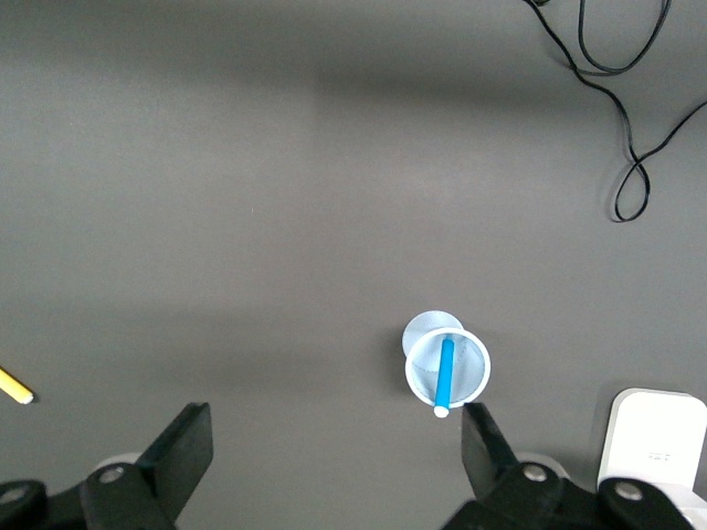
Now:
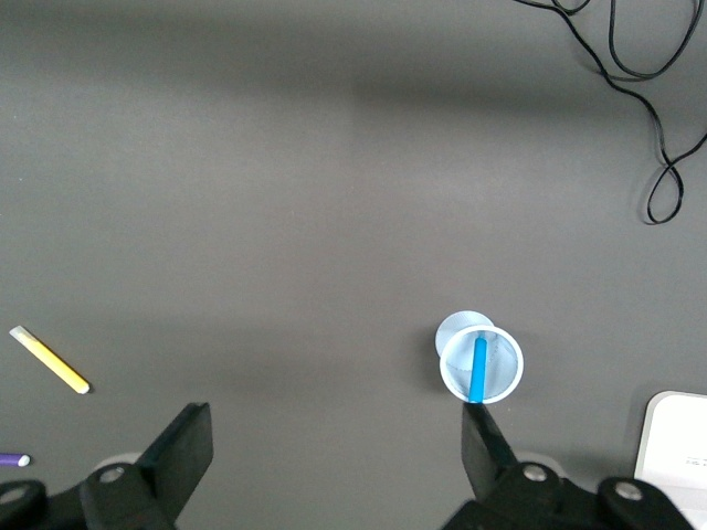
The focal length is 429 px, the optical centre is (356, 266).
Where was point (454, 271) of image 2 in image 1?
[421, 270]
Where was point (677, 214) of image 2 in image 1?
[644, 212]
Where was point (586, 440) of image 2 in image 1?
[552, 438]
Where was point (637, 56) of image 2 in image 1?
[607, 51]
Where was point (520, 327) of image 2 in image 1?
[488, 326]
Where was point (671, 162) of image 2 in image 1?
[638, 159]
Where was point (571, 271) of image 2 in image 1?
[539, 269]
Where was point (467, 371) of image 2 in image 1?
[434, 373]
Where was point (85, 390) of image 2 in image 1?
[28, 399]
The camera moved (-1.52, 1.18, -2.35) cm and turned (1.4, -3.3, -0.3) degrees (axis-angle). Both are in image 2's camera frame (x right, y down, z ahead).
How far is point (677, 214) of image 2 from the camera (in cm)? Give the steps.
In image 1: (644, 212)
Lens distortion: small
With the camera's turn undone = (644, 212) rotated by (-1.4, 3.3, 0.3) degrees = (681, 222)
Parallax in y = 222 - 214 = 8 px, too small to triangulate
Estimated depth ≈ 53.4 cm
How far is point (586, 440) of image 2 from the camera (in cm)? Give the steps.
In image 1: (552, 438)
Lens distortion: small
With the camera's turn undone = (552, 438) rotated by (-1.4, 3.3, 0.3) degrees = (584, 457)
Parallax in y = 457 - 440 = 17 px
Pixels from centre = 457 - 266 = 191 px
Depth = (focal length * move down - pixels from centre * move ahead) / parallax = (429 * 1.18 - 191 * (-2.35)) / 17 = (506.22 - (-448.85)) / 17 = 955.07 / 17 = 56.2 cm
